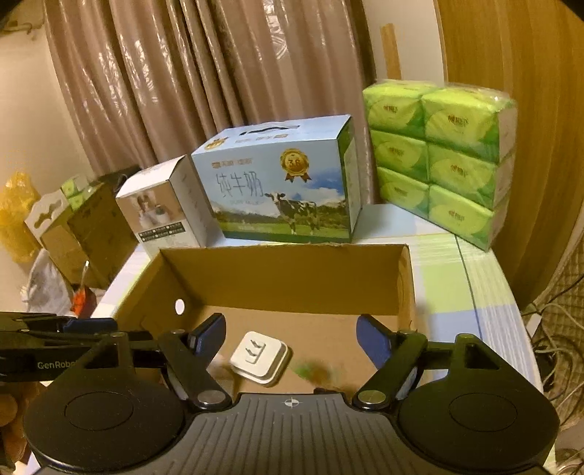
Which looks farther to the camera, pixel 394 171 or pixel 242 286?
pixel 394 171

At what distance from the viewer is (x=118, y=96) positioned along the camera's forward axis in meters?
1.13

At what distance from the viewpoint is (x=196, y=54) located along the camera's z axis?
0.99 metres

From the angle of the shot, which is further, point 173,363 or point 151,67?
point 151,67

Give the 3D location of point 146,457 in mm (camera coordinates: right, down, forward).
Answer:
(-27, 38, 34)

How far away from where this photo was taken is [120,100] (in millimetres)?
1137

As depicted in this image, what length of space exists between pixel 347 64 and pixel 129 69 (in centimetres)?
113.4

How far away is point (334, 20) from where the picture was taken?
34.15 inches

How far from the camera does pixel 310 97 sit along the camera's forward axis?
1131 mm

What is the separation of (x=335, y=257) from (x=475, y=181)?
25.9 cm

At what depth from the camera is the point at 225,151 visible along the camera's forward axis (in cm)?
43.0

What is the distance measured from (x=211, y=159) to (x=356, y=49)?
3.213 feet

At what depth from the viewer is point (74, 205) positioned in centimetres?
110.2

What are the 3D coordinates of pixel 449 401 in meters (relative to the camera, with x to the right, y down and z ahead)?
(0.038, 0.035, 0.050)

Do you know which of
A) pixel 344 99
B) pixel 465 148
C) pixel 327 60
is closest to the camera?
pixel 465 148

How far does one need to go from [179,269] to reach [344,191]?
10.91 inches

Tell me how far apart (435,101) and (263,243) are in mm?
403

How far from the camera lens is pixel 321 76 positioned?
42.71 inches

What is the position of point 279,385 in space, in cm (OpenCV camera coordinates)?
(-1.5, 16.5, 31.5)

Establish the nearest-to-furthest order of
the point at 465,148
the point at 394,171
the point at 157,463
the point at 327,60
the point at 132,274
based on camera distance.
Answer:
1. the point at 157,463
2. the point at 465,148
3. the point at 394,171
4. the point at 132,274
5. the point at 327,60

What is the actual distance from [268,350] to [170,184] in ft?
1.10

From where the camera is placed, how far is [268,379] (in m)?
0.31

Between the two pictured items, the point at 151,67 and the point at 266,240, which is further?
the point at 151,67
